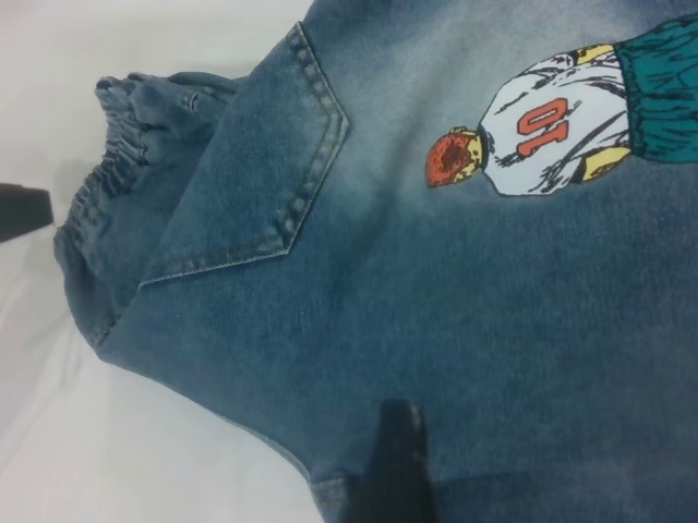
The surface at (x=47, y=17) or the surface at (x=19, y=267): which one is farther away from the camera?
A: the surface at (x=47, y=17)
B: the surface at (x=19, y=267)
A

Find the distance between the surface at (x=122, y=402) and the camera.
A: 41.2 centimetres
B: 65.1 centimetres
A

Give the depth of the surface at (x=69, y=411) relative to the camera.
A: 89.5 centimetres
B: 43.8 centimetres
B

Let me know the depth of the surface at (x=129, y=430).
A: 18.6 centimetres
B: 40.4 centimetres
B

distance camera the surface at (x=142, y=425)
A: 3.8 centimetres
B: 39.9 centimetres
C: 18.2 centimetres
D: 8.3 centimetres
B

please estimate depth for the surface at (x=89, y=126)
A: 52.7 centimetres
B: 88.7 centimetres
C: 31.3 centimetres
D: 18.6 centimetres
A

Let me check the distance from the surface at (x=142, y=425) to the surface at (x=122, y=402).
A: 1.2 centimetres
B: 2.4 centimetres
B

